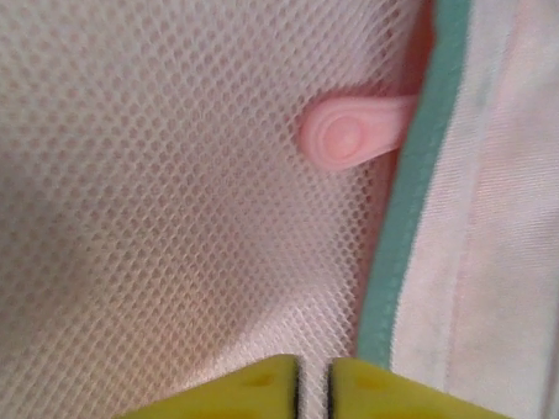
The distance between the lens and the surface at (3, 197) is 8.1 cm.
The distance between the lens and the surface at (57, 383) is 9.1 cm.
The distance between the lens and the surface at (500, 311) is 14.1 cm.
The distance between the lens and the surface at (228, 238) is 9.8 cm.
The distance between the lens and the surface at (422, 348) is 12.7 cm.
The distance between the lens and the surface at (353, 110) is 10.1 cm.
